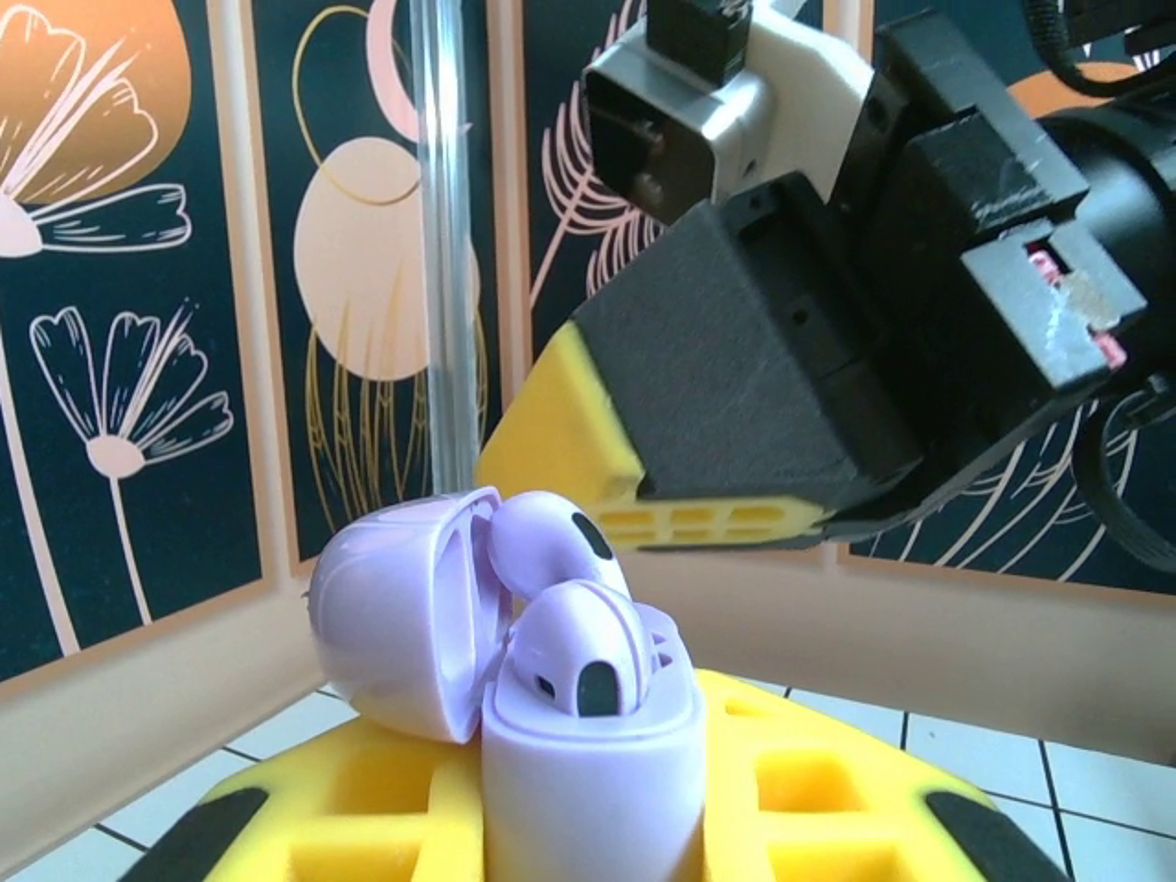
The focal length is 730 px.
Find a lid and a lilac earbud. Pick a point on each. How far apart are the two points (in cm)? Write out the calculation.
Lid: pixel (410, 605), depth ≈ 6.5 cm
Lilac earbud: pixel (581, 653), depth ≈ 6.0 cm
Gap in the image plane ≈ 1.6 cm
Depth gap = 6.5 − 6.0 = 0.5 cm
Distance = √(gap in the image plane² + depth gap²) = √(1.6² + 0.5²) = 1.7 cm
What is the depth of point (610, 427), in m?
0.122
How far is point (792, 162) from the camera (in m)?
0.168
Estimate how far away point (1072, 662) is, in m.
0.630
